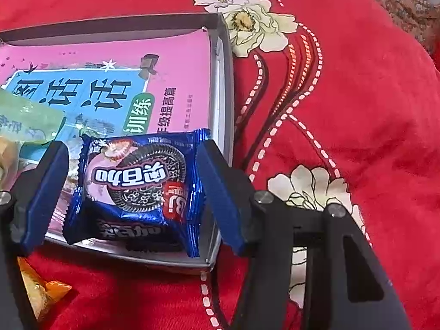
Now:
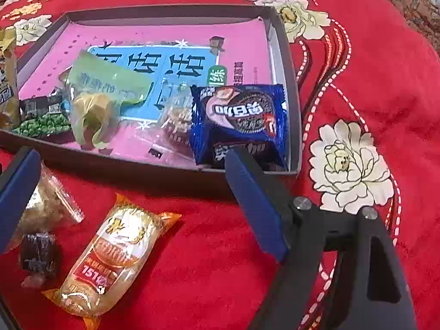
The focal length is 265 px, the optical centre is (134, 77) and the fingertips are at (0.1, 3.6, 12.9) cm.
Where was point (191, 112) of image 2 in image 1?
[78, 170]
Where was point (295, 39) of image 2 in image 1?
[249, 53]
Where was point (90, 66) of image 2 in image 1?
out of view
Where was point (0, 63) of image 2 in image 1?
out of view
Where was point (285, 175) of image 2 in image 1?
[192, 267]
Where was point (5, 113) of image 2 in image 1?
out of view
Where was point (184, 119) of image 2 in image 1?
[72, 178]
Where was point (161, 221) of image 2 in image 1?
[46, 292]
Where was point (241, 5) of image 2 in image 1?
[184, 14]
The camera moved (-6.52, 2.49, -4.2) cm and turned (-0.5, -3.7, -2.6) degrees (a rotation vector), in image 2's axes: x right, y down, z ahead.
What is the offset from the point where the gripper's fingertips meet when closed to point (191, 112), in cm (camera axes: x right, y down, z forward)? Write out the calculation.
In image 1: (78, 170)
Lens distortion: small
Without the rotation = (78, 170) rotated by (0.5, 3.7, 2.6) degrees = (92, 164)
Parallax in x = 92 - 191 = -99 px
Pixels from centre = 92 - 134 = -42 px
Depth = (focal length * move right - pixels from centre * move ahead) / parallax = (265 * (-6.52) - (-42) * (-4.2)) / (-99) = (-1727.8 - 176.4) / (-99) = -1904.2 / (-99) = 19.2 cm
Right of the camera = (x - centre x) * depth / focal length = (191 - 134) * 19.2 / 265 = 4.1 cm
Down from the camera = (y - centre y) * depth / focal length = (112 - 77) * 19.2 / 265 = 2.5 cm
From the fingertips = (right, down, depth) - fingertips = (4.1, 2.5, 19.2) - (0.1, 3.6, 12.9) = (4.0, -1.1, 6.3) cm
Would closing now pinch that exact spot? no
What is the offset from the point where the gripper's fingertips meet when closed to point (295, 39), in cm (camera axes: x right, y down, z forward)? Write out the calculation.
In image 1: (249, 53)
Lens distortion: too large to triangulate
Depth by eye: about 27.1 cm
Right of the camera: about 19.2 cm
Down from the camera: about -4.5 cm
From the fingertips = (right, down, depth) - fingertips = (19.2, -4.5, 27.1) - (0.1, 3.6, 12.9) = (19.1, -8.1, 14.2) cm
Would closing now pinch that exact spot? no
